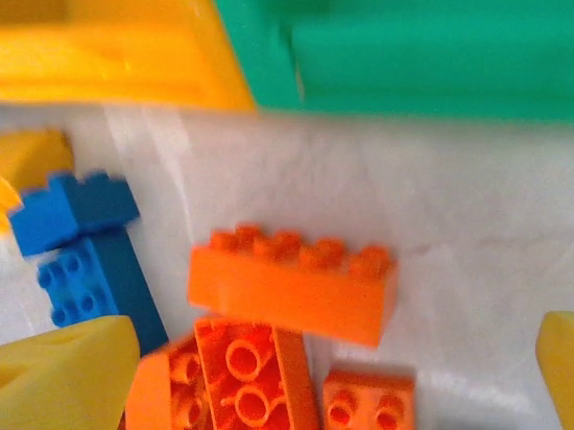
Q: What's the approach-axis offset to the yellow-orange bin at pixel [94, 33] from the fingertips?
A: 0.060 m
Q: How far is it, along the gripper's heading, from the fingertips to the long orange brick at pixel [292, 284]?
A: 0.028 m
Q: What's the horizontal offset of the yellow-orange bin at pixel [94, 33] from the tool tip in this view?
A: 0.072 m to the left
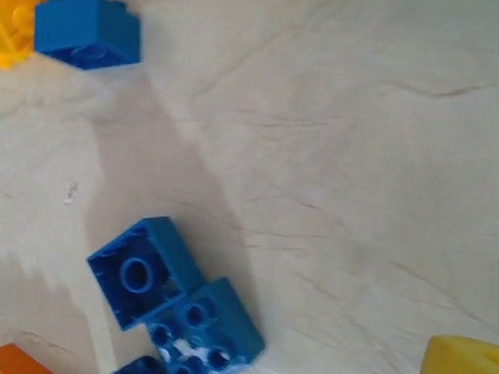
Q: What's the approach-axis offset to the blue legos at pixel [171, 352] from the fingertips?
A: 0.056 m
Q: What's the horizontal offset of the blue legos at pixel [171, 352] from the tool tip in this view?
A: 0.012 m to the left
